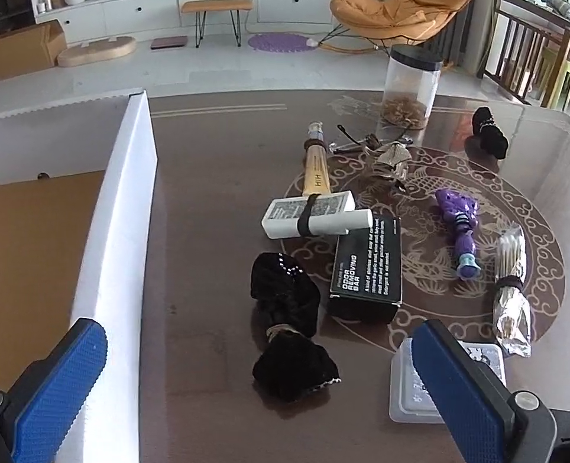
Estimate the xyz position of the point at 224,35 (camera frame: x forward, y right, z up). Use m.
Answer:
(2.473, -0.441, 1.487)

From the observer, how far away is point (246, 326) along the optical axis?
30.1 cm

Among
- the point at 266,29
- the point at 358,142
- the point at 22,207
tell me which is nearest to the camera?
the point at 22,207

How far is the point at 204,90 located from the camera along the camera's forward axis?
180.6 cm

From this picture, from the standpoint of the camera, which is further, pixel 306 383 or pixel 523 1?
pixel 523 1

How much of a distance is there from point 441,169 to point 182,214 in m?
0.357

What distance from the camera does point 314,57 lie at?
7.255 feet

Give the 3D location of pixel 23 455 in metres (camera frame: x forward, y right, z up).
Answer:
(0.051, -0.053, -0.048)

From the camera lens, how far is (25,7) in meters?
1.929

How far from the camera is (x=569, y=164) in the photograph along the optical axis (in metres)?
0.549

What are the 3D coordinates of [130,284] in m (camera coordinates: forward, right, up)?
(0.262, -0.118, -0.042)

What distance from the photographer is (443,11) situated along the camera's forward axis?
1.890 m

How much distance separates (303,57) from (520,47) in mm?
1594

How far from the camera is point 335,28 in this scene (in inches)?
99.86

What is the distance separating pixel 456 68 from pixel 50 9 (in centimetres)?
324.6

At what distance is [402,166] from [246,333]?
26.9 cm

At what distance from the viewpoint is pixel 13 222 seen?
1.120 ft

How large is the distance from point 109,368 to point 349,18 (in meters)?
2.208

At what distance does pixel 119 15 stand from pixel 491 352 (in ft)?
9.766

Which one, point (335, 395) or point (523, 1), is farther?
point (523, 1)

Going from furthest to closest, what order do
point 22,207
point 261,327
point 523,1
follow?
point 523,1 → point 22,207 → point 261,327

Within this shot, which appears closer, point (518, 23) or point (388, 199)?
point (388, 199)

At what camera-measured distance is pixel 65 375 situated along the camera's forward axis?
0.257 feet
